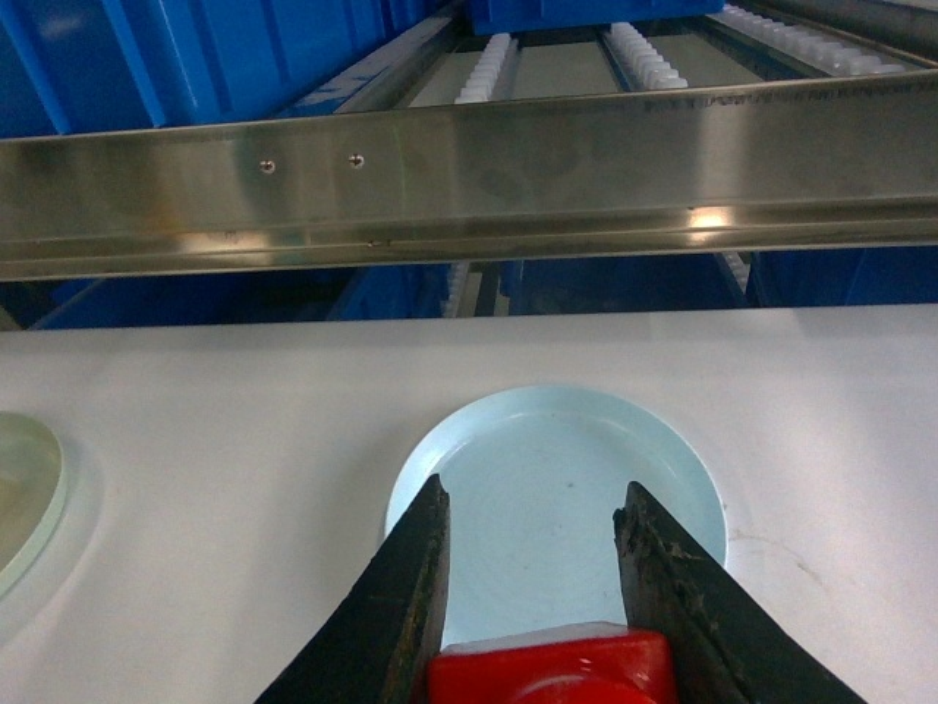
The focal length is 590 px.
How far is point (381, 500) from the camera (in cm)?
36.5
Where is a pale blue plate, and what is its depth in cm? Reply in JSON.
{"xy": [535, 462], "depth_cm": 36.9}
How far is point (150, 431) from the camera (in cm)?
42.4
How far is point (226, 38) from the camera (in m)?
0.372
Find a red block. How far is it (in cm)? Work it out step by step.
Position in the image: (591, 663)
Edges: (431, 663), (670, 663)
Apparent size = 670 - 431 = 239 px
True size ~ 3.1 cm
Distance = focal length * true size / apparent size = 590 * 3.1 / 239 = 7.7 cm
